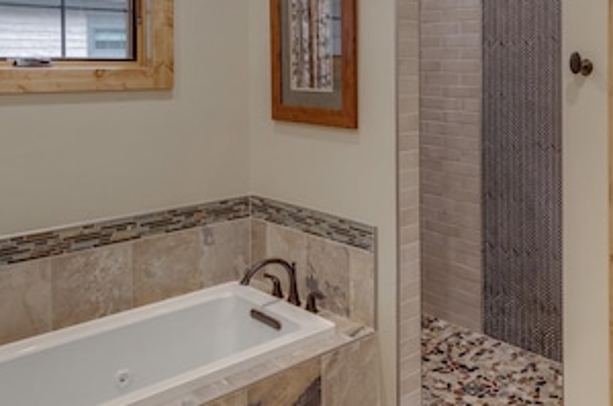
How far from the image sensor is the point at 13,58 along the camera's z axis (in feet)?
9.94

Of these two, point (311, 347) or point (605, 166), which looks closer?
point (605, 166)

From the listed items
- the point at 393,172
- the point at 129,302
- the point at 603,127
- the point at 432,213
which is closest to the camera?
the point at 603,127

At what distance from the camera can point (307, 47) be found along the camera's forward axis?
3164 millimetres

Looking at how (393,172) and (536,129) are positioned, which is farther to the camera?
(536,129)

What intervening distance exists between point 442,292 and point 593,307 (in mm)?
2133

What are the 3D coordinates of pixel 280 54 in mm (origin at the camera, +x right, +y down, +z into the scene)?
(-115, -720, 3335)

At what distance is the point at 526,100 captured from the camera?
347cm

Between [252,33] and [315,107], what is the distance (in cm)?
66

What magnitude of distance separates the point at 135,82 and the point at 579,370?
7.33 feet

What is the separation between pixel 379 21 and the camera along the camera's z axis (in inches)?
109

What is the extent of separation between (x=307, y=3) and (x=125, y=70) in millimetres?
866

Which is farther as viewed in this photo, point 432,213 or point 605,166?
point 432,213

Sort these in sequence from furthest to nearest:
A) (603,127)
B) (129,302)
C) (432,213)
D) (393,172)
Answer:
(432,213), (129,302), (393,172), (603,127)

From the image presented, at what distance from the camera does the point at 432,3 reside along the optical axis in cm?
400

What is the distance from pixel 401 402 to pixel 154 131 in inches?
65.2

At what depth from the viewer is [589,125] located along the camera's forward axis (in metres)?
2.02

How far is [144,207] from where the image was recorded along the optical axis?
11.0 ft

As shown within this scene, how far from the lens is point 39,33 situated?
3.11 m

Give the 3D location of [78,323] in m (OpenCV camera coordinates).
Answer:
(-0.95, 0.51, 3.18)

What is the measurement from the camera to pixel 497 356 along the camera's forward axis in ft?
12.2

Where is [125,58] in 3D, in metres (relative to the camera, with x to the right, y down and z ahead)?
(-0.82, -0.68, 3.33)

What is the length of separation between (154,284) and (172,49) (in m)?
1.10
